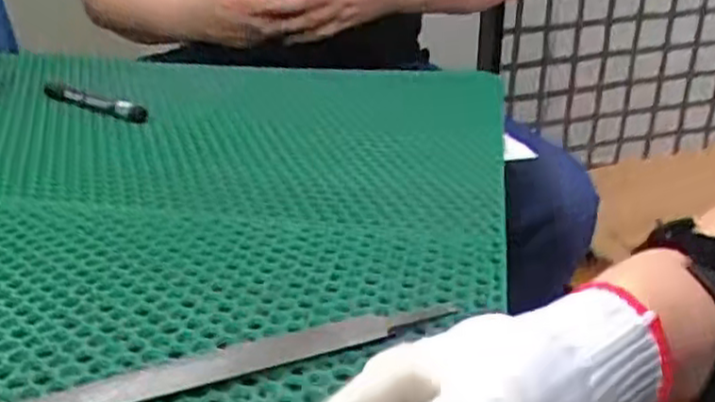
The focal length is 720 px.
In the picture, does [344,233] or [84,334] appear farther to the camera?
[344,233]

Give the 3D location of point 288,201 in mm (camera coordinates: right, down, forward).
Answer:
(-49, 0, 508)

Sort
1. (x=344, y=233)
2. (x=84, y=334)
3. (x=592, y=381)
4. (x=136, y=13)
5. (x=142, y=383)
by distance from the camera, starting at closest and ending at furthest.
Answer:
(x=592, y=381)
(x=142, y=383)
(x=84, y=334)
(x=344, y=233)
(x=136, y=13)

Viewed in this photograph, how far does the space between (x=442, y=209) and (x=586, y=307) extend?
0.238 m

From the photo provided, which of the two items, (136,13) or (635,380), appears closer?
(635,380)

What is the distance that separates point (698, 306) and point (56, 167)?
1.533 feet

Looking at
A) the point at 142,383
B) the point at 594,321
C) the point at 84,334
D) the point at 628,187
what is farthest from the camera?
the point at 628,187

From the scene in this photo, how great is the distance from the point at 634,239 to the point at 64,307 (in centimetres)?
93.7

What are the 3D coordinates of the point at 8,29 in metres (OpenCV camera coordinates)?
(-0.576, -0.282, 1.187)

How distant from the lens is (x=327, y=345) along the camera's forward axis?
348 millimetres

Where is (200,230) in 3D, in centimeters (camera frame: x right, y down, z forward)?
(-10.0, 1.9, 46.0)

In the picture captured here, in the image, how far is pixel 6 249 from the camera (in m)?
0.440

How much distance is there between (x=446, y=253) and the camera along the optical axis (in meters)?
0.437

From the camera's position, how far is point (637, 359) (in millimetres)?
249

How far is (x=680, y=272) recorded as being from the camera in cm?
28.5

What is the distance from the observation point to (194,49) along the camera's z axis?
92.3 centimetres

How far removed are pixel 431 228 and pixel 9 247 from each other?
10.42 inches

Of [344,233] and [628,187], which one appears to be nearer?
[344,233]

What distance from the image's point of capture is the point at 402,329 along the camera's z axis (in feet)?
1.193

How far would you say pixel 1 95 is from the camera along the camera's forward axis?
70.4 centimetres

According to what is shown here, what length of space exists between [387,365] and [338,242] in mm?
225

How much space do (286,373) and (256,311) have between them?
55mm

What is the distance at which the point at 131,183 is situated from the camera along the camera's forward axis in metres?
0.529
